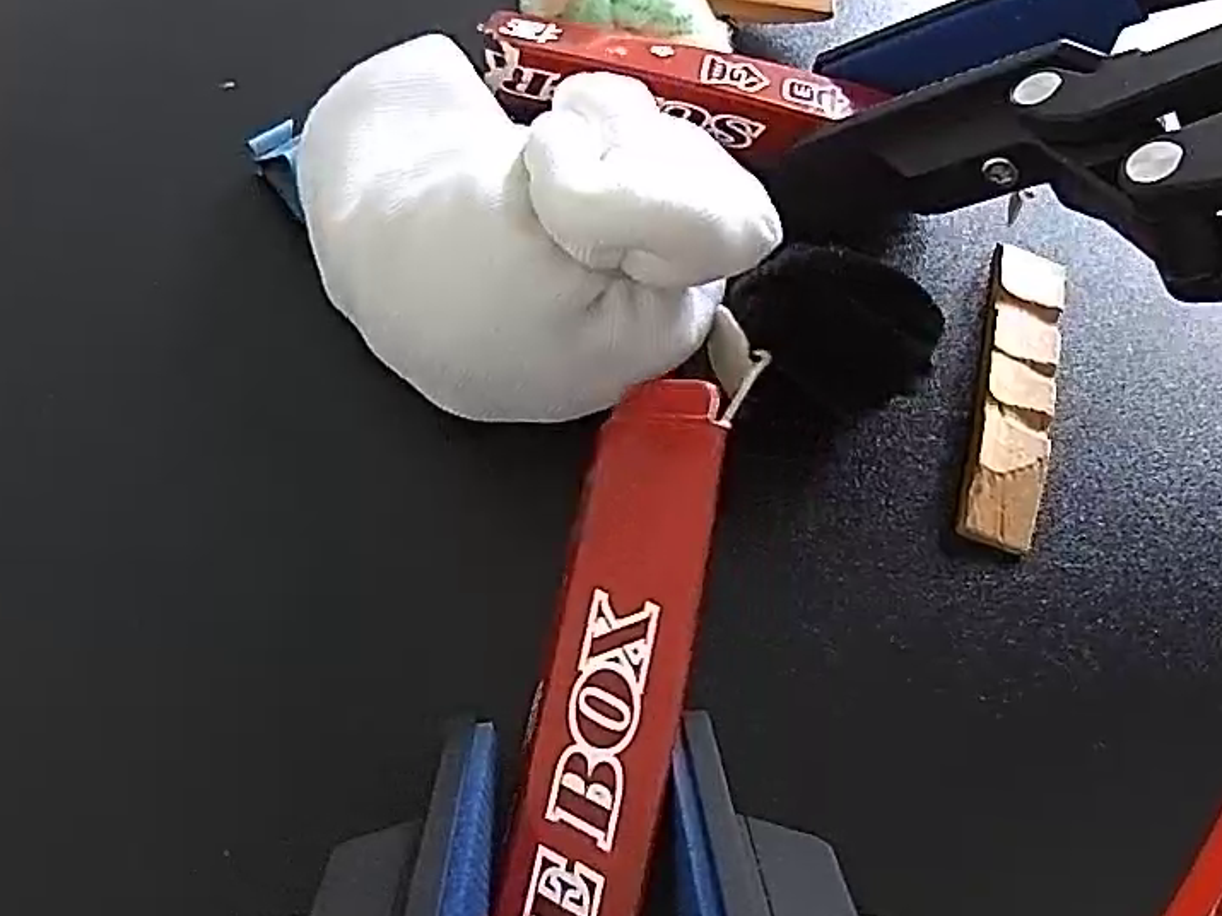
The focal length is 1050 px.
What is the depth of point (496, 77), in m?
0.17
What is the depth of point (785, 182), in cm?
15.4
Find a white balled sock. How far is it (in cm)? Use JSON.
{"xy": [542, 267], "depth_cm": 12.7}
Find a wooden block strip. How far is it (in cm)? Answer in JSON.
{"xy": [1016, 383], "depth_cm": 15.6}
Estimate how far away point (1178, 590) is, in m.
0.15
